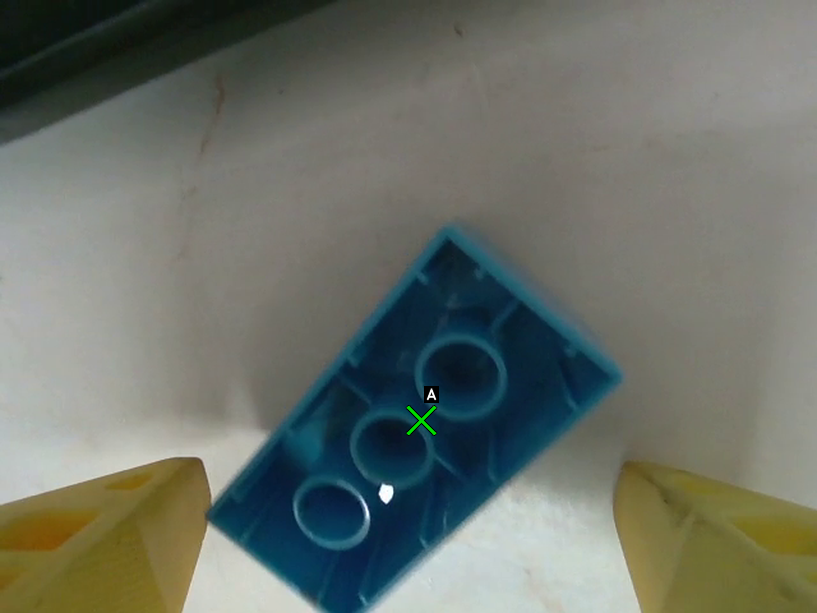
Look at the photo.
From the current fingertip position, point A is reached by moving 0.0 inches right, 0.9 inches up and 0.4 inches back.
